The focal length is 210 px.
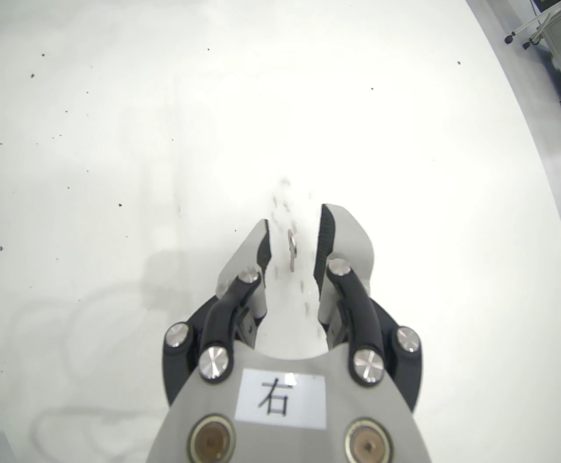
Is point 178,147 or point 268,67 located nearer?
point 178,147

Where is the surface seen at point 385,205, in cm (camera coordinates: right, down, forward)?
(8.7, -1.5, 18.2)

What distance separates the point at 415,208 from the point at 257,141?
0.152 metres

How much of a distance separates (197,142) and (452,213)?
237mm

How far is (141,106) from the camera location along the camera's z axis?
6.14 inches

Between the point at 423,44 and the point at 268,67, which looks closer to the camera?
the point at 268,67

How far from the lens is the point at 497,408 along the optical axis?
17.8 centimetres

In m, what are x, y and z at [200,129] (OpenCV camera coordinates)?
(-0.068, -0.074, 0.162)

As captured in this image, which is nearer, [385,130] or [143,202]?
[143,202]

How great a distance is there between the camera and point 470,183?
206mm

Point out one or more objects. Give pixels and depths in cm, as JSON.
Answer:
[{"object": "table", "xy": [395, 154], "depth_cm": 19.2}]

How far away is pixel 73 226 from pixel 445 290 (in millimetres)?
304

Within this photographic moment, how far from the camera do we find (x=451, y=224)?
0.635ft

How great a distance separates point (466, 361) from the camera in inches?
6.97

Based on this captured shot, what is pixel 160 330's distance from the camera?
138 millimetres

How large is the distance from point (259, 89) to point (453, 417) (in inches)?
13.27

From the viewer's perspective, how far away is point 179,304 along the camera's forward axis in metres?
0.142

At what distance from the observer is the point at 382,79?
0.203 m
